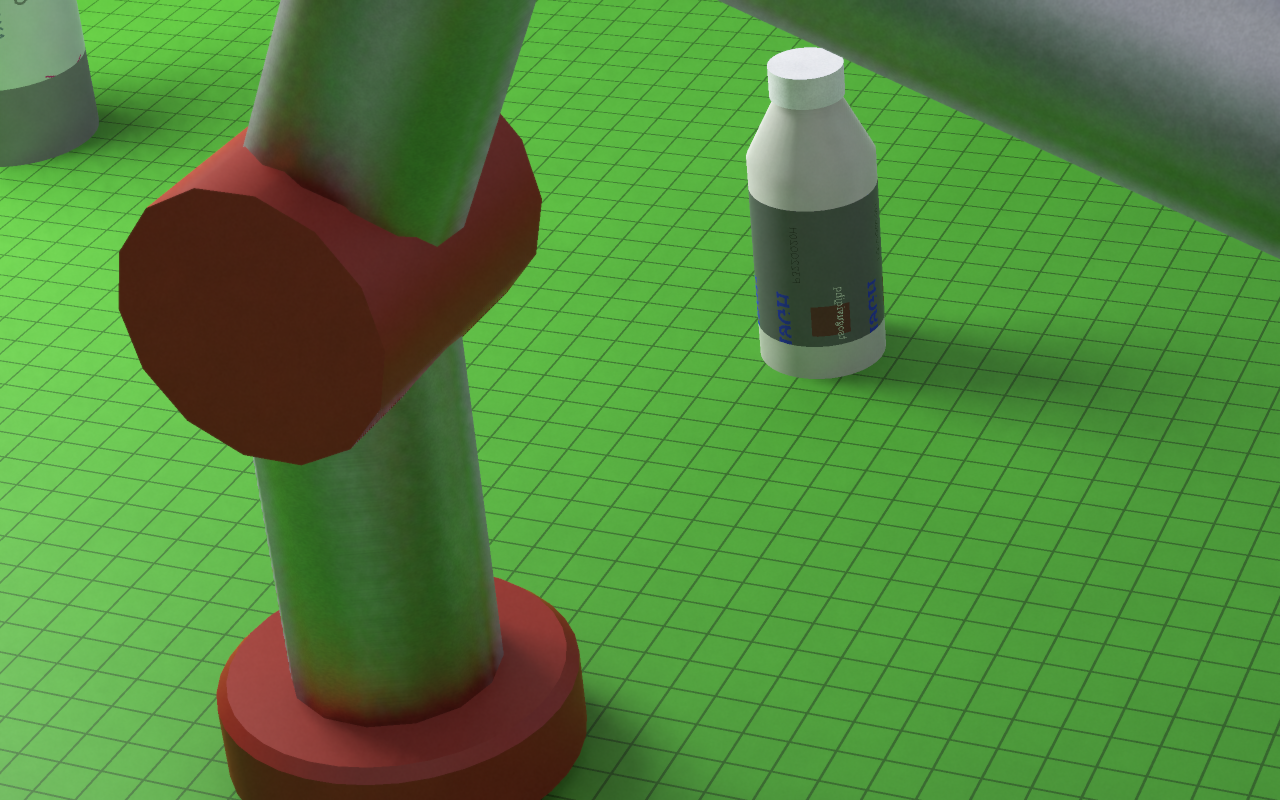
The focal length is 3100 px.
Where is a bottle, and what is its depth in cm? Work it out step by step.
Position in the image: (815, 223)
Endpoints: (750, 217), (878, 209)
Apparent size = sqrt((878 - 750)^2 + (217 - 209)^2) = 128 px
Actual size: about 5.1 cm
Distance = focal length * actual size / apparent size = 3100 * 5.1 / 128 = 123.5 cm
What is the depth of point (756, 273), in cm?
125.4
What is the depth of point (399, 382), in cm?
92.9
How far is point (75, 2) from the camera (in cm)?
149.7
